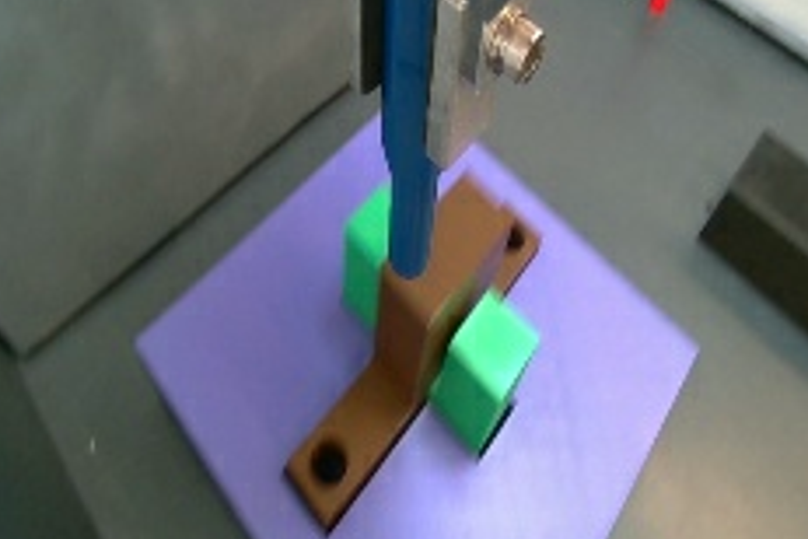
> Before I do anything, I need to know how wide the green block at [487, 358] is. Answer in centimeters.
approximately 3.2 cm
> Tell me how far into the scene the green block at [487, 358] sits, measured from the camera. Answer in centimeters.
approximately 24.9 cm
